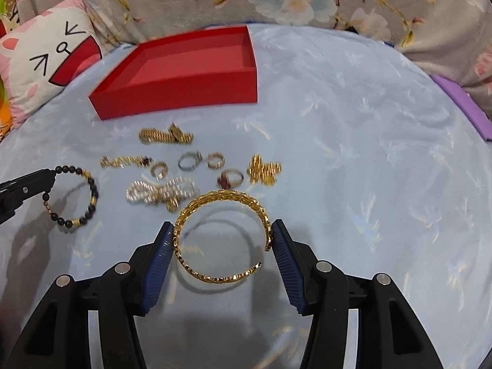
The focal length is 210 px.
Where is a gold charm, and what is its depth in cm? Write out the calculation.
Position in the image: (259, 171)
Edge pixels: (249, 166), (275, 177)
Apparent span = sqrt((275 - 249)**2 + (177 - 166)**2) = 28 px
Real span ~ 2.6 cm
Depth = focal length * real span / apparent span = 210 * 2.6 / 28 = 19.5 cm
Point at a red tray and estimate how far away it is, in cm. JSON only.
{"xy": [208, 67], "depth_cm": 35.0}
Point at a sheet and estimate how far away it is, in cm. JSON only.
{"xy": [386, 183], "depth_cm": 16.3}
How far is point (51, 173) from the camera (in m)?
0.153
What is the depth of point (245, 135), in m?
0.226
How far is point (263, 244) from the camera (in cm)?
14.8
